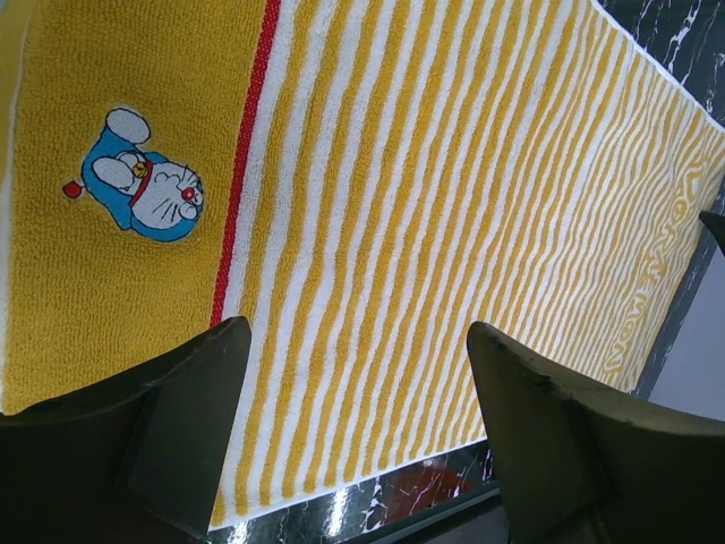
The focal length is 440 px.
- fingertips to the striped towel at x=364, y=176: 4.1 in
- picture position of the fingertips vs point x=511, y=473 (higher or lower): higher
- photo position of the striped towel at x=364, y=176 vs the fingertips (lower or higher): higher
